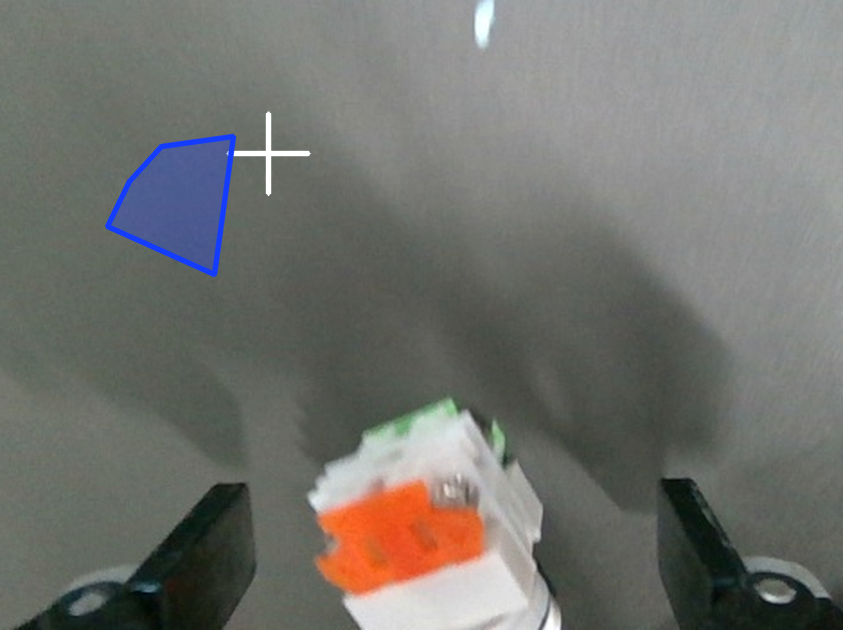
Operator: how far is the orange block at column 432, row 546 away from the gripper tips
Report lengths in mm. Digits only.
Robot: 36
